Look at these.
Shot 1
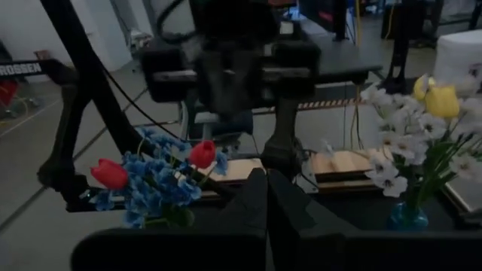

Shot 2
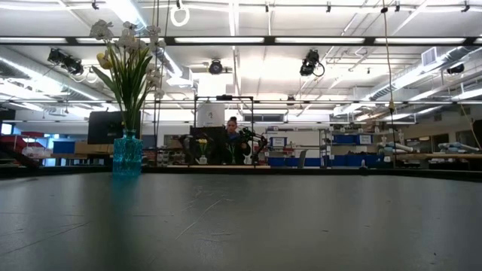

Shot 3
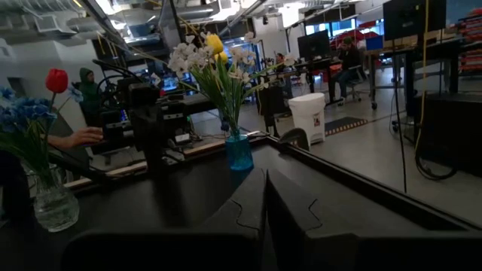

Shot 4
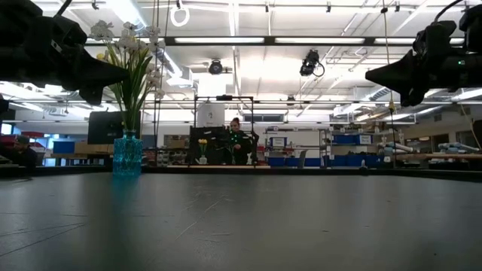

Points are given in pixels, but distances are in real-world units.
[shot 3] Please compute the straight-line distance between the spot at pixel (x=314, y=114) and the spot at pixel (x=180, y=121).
2.58 m

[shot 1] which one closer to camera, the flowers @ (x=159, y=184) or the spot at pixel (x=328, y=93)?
It's the flowers @ (x=159, y=184).

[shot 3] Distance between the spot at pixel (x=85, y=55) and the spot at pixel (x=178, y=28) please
My estimate is 4.93 m.

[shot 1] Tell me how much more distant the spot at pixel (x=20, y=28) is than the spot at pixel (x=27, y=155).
It's 1.42 m farther away.

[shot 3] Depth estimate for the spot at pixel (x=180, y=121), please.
Roughly 0.62 m from the viewpoint.

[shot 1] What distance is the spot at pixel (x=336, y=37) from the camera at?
1.36 m from the camera.

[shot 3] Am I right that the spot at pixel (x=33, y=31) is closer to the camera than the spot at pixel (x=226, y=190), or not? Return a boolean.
false

